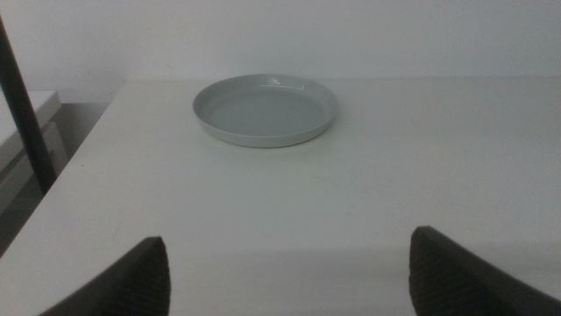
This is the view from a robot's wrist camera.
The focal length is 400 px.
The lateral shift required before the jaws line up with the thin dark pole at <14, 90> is 24 centimeters to the left.
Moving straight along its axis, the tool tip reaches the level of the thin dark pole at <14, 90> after 26 centimeters.
